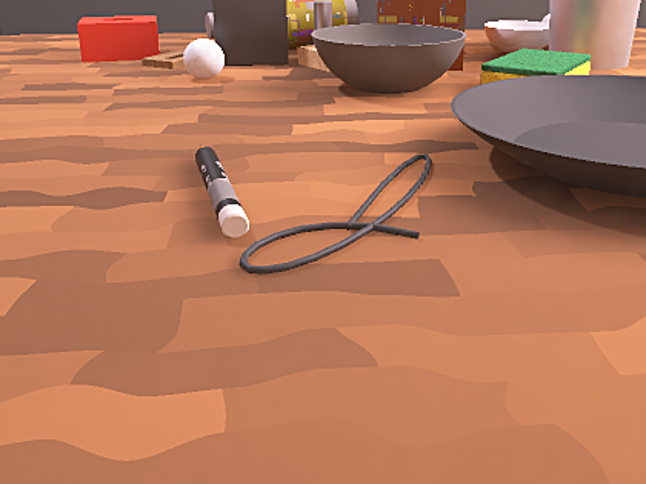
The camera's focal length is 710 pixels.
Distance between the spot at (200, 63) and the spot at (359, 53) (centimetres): 17
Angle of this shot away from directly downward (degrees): 65
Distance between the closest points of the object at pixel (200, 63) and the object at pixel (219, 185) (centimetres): 24
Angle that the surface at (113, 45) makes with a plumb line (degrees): 0
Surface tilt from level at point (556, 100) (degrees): 33
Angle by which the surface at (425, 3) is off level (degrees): 90
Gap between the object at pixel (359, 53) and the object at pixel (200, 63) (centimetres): 10
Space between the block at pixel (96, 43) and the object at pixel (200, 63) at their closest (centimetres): 12
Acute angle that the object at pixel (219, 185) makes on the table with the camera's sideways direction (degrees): 74
